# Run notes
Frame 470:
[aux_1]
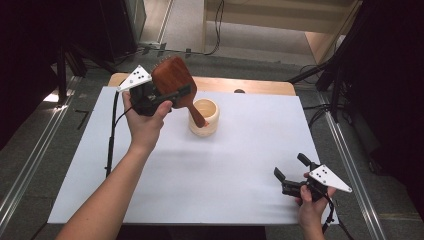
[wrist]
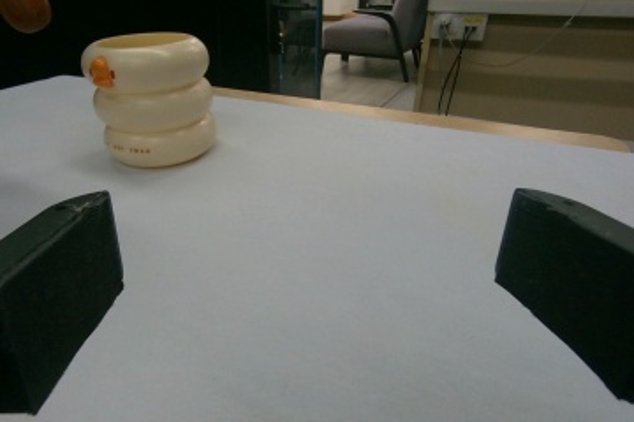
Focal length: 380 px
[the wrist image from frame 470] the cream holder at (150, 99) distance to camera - 30.4 cm
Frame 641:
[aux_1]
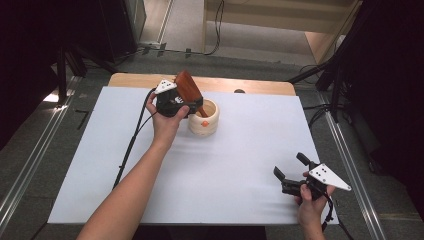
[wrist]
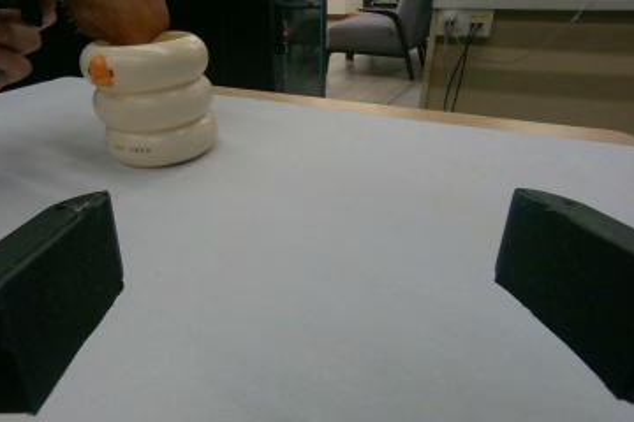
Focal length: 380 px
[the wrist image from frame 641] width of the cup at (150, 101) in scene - 9.8 cm
